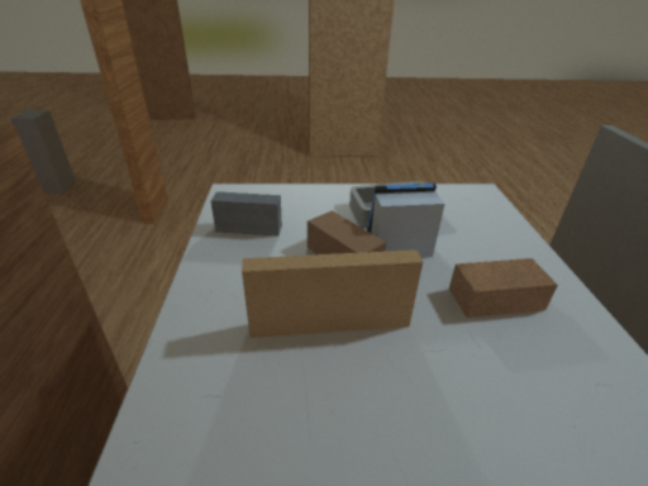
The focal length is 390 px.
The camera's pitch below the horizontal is 35°.
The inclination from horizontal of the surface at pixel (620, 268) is 90°.
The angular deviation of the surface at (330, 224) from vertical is 90°.
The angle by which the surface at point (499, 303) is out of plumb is 0°.
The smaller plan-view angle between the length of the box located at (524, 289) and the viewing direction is 80°.
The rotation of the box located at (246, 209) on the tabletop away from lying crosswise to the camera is 4°.
